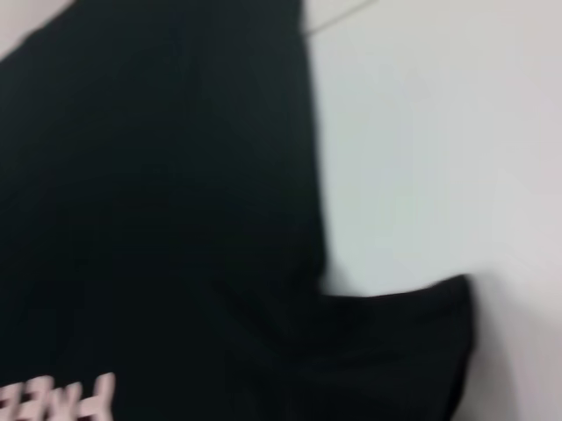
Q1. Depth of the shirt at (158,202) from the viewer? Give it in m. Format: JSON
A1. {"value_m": 0.417}

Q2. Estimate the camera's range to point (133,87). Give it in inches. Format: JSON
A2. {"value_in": 19.6}

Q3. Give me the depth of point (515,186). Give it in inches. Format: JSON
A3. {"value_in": 10.1}

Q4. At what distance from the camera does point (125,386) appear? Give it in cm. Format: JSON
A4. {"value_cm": 36.8}

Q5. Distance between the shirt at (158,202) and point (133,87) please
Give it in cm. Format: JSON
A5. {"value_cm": 14.3}

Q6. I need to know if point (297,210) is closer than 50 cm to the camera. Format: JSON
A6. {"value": true}

